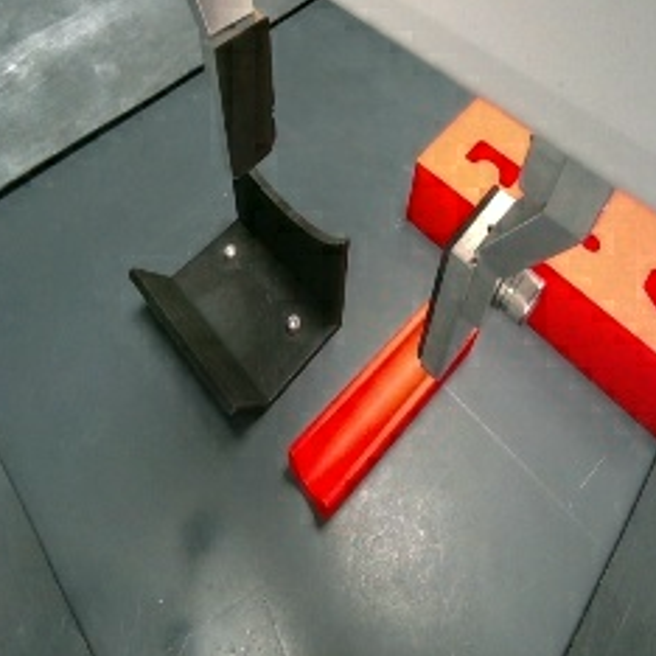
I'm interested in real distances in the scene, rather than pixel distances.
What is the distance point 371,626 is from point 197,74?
444 millimetres

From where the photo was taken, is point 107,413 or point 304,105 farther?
point 304,105

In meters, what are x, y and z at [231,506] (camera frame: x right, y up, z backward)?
(-0.063, -0.086, -0.281)

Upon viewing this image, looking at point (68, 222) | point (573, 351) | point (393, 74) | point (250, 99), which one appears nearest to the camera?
point (250, 99)

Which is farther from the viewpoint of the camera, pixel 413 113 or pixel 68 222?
pixel 413 113

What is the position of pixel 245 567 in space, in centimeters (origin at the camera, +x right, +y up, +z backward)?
(-5.1, -11.0, -26.5)

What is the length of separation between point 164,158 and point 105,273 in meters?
0.112

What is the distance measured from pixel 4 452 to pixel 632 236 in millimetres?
462

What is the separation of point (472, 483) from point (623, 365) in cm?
12.4

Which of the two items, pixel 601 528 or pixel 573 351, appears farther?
pixel 573 351

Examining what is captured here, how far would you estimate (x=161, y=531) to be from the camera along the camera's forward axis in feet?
0.893

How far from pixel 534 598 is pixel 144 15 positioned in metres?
0.514

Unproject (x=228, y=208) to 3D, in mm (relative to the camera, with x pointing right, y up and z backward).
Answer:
(-90, 81, -392)

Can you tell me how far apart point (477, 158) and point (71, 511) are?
0.369 meters

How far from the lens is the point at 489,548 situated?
27.7 centimetres

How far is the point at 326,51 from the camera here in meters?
0.506

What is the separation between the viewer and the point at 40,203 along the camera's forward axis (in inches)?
15.24

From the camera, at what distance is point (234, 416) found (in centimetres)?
30.7

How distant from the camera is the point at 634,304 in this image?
0.989 ft

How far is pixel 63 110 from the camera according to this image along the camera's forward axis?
15.98 inches

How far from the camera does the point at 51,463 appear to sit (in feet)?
0.941

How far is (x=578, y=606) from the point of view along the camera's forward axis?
26.5 centimetres

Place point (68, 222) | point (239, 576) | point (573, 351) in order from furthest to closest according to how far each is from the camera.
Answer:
point (68, 222), point (573, 351), point (239, 576)
